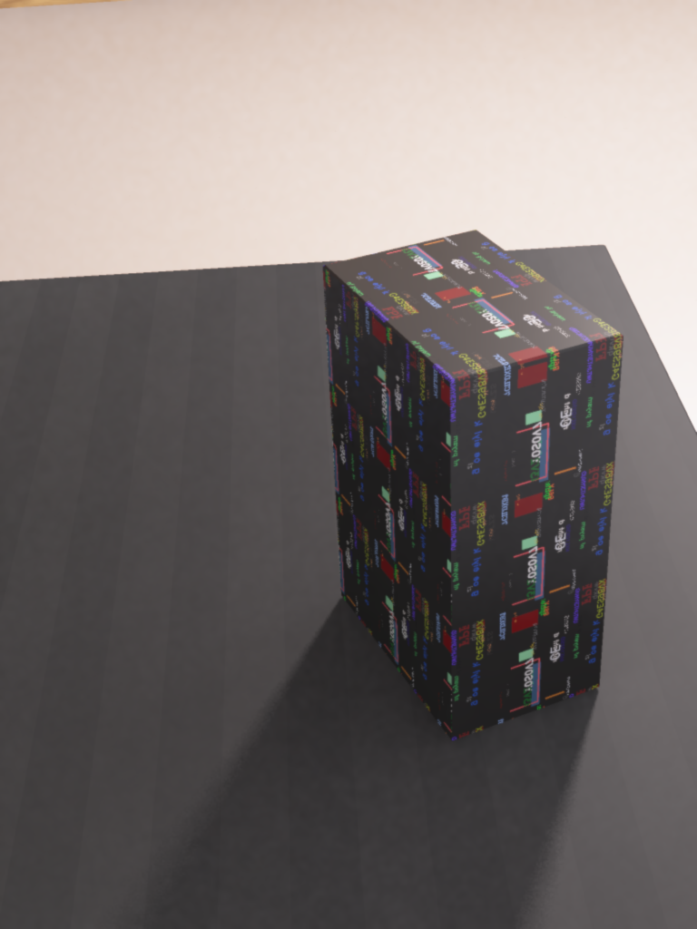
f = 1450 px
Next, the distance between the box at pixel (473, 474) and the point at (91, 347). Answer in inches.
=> 16.0 inches
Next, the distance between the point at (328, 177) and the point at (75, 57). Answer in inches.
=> 39.5 inches
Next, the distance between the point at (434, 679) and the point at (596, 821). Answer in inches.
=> 3.2 inches
